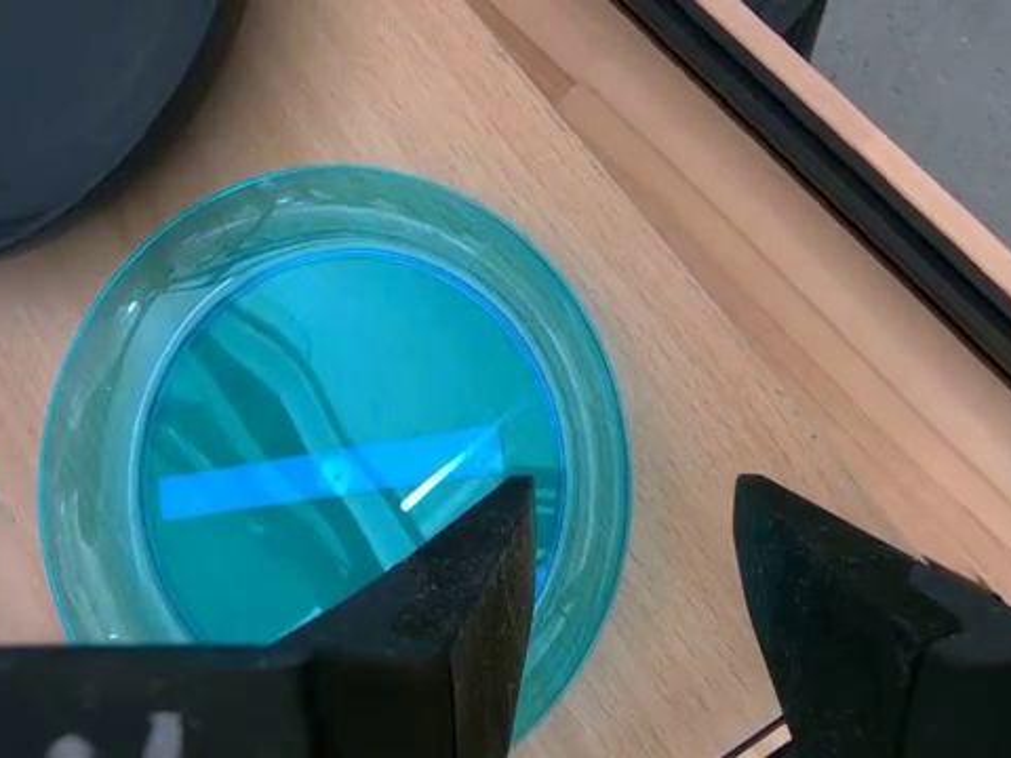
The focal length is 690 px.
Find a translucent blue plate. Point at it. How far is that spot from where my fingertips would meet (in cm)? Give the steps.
Where the fingertips would meet: pixel (643, 502), depth: about 10.9 cm
Translucent blue plate: pixel (338, 361), depth: about 18.2 cm
Ahead = object depth - fingertip depth = 18.2 - 10.9 = 7.3 cm
Right of the fingertips: about -7.4 cm
Down from the fingertips: about -2.5 cm
Straight-line distance = sqrt(ahead^2 + right^2 + down^2) = sqrt(7.3^2 + (-7.4)^2 + (-2.5)^2) = 10.7 cm
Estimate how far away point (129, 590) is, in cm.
18.1
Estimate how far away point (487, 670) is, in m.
0.072
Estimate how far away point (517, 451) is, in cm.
17.2
